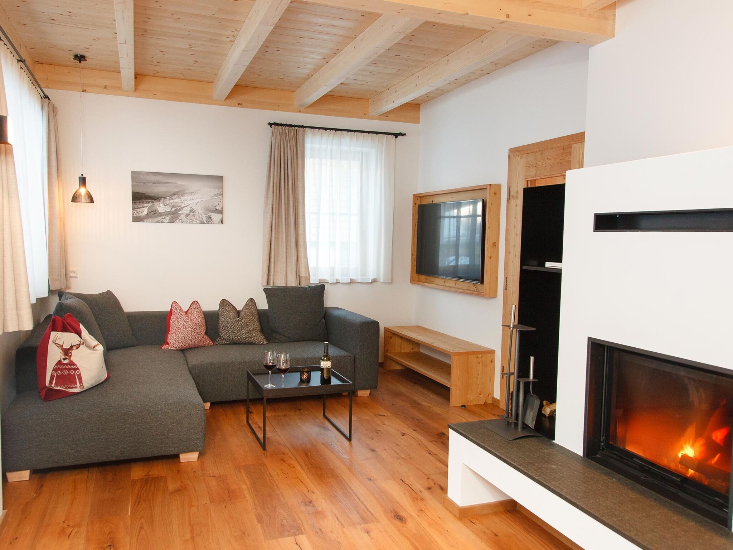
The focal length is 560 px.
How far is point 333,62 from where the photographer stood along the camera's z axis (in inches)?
173

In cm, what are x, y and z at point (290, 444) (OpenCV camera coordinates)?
(-50, 112, 371)

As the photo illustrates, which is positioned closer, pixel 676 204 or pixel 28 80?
pixel 676 204

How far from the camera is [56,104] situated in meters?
4.75

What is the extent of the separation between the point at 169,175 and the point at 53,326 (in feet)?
7.43

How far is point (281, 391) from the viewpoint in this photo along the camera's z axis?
3531mm

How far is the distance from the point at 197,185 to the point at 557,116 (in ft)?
10.5

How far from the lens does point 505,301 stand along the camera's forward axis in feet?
14.8

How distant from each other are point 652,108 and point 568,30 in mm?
570

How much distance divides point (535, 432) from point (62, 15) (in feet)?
12.5

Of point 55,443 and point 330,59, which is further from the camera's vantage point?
point 330,59

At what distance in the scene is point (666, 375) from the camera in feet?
7.33

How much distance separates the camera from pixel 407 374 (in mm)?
5808

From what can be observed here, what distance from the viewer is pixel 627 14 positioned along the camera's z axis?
2.84 meters

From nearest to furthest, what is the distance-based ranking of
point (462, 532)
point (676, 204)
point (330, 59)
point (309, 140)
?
point (676, 204), point (462, 532), point (330, 59), point (309, 140)

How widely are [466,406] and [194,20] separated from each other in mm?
3519

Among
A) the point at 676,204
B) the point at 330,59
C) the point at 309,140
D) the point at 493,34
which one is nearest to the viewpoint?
the point at 676,204

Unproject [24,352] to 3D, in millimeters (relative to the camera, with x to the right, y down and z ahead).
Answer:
(-2089, 473, 3412)

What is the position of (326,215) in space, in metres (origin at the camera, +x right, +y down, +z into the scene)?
(-0.40, -0.60, 5.68)

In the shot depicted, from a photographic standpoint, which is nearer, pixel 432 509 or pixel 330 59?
pixel 432 509

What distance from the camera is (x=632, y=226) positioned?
2367mm

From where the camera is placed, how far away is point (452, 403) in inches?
184

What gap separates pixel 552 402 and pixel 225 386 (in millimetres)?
2467
